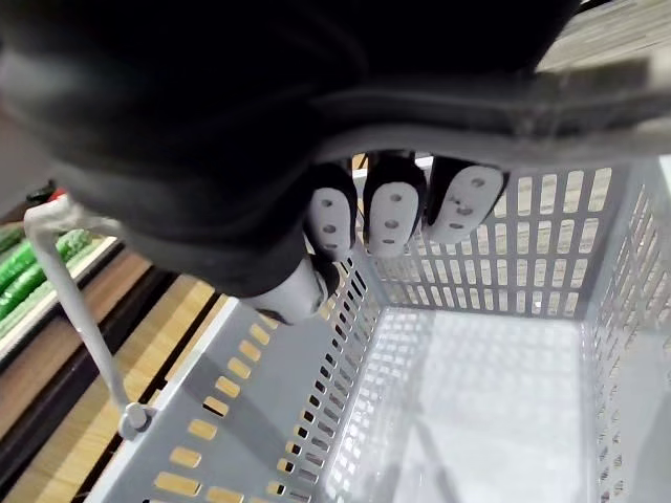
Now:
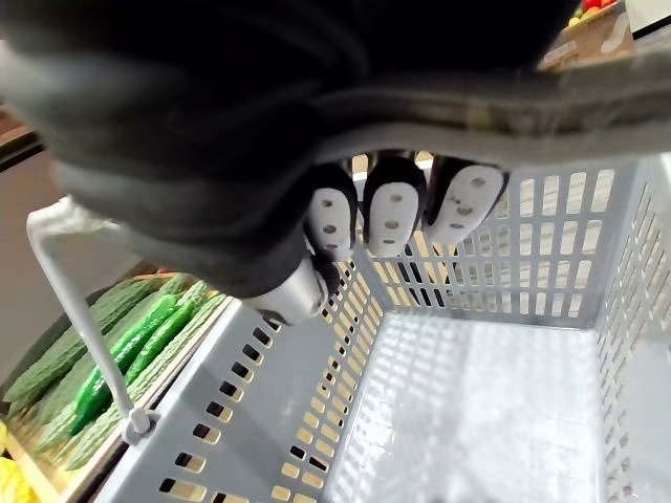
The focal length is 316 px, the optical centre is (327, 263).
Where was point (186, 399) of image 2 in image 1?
moved
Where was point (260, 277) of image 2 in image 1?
on the gripper
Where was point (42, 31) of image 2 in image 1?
on the gripper
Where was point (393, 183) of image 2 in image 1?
on the gripper
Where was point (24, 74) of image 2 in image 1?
on the gripper
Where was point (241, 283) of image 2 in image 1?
on the gripper
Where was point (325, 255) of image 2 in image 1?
on the gripper
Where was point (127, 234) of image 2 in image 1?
on the gripper
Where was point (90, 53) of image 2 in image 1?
on the gripper
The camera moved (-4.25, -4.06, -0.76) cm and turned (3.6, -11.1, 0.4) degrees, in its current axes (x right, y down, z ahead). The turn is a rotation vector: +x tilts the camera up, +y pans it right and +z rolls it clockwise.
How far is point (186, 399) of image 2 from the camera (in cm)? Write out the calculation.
Match in image 1: it moved, so can't triangulate
Depth by eye ≈ 17.4 cm
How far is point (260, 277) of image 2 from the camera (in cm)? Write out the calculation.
Match in image 1: it moves with the camera, so can't triangulate
Depth by eye ≈ 7.7 cm
